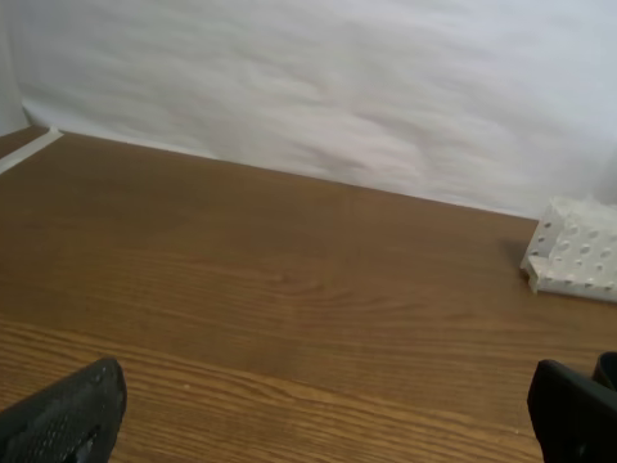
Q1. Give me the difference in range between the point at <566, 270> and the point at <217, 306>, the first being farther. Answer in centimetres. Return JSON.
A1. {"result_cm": 6.3}

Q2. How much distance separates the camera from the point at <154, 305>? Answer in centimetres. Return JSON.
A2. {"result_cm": 36.3}

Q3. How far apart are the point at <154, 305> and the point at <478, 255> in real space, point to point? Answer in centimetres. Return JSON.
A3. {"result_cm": 36.6}

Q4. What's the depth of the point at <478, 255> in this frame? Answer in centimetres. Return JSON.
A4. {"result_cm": 49.6}

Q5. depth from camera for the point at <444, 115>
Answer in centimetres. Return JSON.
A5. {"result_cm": 55.8}

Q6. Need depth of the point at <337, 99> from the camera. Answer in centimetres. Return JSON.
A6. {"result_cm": 57.3}

